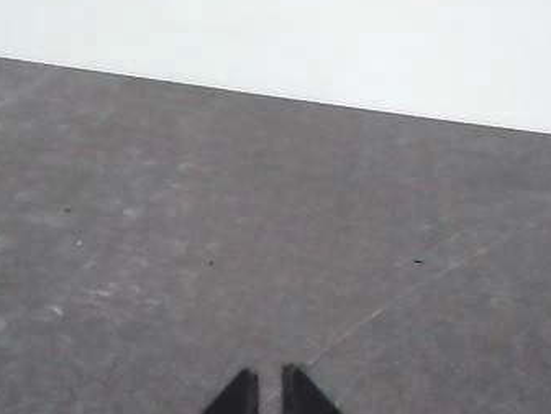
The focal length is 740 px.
Determine whether point <492, 329> or point <12, 30> is closer to the camera.
Answer:
point <492, 329>
Which of these two is further from the camera: point <122, 235>, point <410, 147>?
Answer:
point <410, 147>
Depth reading at point <107, 235>? A rough figure will do.
Answer:
approximately 451 mm
